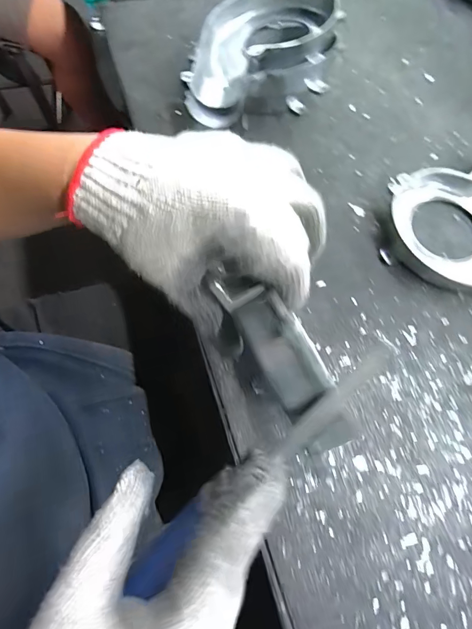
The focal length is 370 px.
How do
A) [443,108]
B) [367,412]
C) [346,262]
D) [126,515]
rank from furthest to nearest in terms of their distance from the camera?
[443,108] > [346,262] > [367,412] > [126,515]

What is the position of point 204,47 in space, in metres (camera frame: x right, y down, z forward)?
(-0.038, -0.314, 0.402)

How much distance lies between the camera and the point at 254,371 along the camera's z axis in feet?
1.158

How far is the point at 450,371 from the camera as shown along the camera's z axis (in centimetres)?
36.8

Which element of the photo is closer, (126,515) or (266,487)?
(266,487)

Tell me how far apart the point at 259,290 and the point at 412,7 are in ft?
2.140

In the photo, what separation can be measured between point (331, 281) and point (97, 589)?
30.6cm

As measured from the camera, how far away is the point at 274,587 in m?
0.308

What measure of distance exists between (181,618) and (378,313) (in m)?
0.298

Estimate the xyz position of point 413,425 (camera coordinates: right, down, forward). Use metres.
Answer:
(0.154, 0.093, 0.349)

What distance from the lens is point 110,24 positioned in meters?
0.477

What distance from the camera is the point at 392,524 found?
0.324m

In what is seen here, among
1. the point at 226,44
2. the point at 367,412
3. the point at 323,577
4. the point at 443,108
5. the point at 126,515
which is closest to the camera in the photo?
the point at 126,515

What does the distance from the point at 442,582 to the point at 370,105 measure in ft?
1.650

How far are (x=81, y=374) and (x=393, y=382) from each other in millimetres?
328

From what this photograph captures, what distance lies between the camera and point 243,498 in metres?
0.174

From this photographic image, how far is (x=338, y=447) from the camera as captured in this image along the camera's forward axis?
1.107ft

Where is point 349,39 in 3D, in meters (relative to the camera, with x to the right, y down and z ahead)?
(0.165, -0.408, 0.517)

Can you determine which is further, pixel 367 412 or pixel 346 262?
pixel 346 262

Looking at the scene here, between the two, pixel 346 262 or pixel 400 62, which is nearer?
pixel 346 262

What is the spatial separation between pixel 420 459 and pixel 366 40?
55.6cm

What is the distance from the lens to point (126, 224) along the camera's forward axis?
0.656ft

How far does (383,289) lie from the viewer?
0.388m
